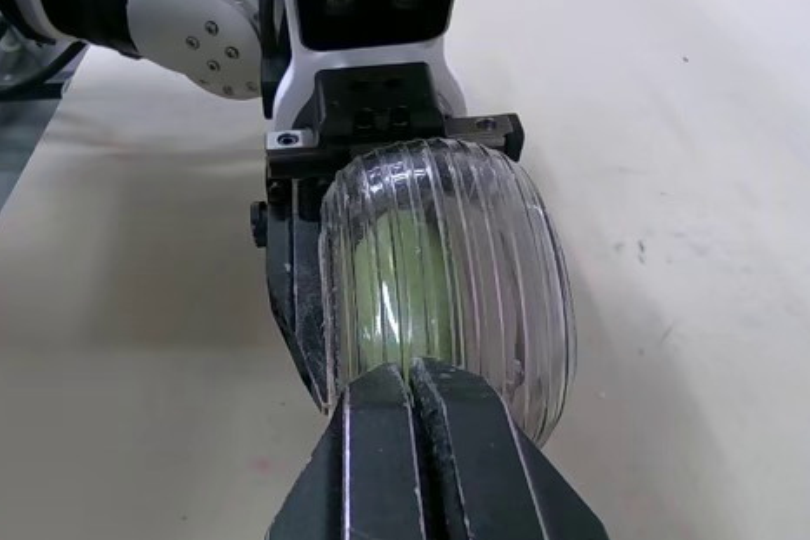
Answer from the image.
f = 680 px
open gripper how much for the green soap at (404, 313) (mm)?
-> 17 mm
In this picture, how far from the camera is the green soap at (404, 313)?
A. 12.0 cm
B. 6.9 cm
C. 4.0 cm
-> A
